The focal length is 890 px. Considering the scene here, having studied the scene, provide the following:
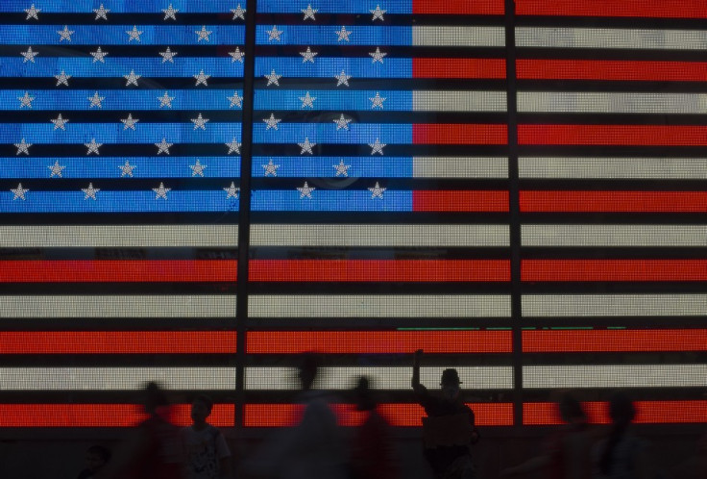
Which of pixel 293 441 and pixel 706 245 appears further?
pixel 706 245

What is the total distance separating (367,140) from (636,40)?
157 inches

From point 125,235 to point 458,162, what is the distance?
4.48 metres

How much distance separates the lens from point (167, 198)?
1163 cm

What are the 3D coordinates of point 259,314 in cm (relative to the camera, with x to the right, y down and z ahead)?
(-121, 96, 1145)

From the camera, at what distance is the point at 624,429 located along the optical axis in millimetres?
6426

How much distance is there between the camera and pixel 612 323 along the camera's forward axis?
1163cm

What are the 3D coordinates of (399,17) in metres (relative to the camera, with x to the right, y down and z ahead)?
(0.62, -3.00, 12.02)

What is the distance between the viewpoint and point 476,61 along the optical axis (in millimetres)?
12023

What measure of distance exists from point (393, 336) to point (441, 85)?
3410 mm

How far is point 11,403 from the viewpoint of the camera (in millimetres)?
11391

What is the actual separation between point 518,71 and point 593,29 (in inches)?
47.7

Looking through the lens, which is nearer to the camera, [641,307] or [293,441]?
[293,441]

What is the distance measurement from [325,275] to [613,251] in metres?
3.82

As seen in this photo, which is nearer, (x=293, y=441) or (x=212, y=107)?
(x=293, y=441)

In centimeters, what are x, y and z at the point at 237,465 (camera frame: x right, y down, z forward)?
(-147, 286, 1127)

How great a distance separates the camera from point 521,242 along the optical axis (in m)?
11.7

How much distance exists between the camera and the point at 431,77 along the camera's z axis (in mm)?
11914

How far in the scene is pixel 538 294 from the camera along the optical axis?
1163cm

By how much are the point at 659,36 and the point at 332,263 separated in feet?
18.0

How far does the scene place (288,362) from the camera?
11359mm
